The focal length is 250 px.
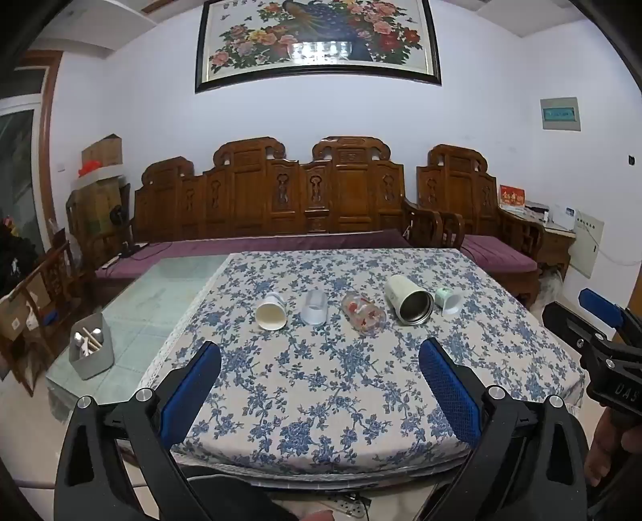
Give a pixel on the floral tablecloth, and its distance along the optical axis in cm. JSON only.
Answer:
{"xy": [321, 381], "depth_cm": 41.1}

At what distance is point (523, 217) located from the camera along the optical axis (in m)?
1.279

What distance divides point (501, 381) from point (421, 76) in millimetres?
1905

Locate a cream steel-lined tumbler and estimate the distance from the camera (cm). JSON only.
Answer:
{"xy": [408, 300], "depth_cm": 54.2}

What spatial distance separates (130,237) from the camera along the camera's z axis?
1.568 meters

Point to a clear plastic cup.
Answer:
[314,307]

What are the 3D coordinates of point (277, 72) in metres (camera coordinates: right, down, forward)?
(-0.302, -1.400, 1.289)

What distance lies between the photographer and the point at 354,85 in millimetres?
1338

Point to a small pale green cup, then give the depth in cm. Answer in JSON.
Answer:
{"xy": [448, 301], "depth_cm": 55.9}

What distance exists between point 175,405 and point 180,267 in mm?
984

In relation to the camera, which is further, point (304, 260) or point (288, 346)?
point (304, 260)

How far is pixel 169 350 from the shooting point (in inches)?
18.25

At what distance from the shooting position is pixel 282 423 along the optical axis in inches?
13.00

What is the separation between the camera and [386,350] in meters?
0.476

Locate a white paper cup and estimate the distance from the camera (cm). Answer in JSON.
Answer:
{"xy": [272, 313], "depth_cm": 53.7}

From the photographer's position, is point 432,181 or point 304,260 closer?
point 304,260

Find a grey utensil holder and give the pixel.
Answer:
(90,348)

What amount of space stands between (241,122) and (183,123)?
49.9 cm

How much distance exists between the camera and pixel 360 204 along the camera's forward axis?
158.4 centimetres

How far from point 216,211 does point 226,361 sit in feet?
4.670

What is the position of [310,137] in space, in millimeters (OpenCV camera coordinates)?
(-69, -919, 1497)

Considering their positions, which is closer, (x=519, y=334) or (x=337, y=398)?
(x=337, y=398)

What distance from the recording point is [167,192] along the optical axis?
1.581m
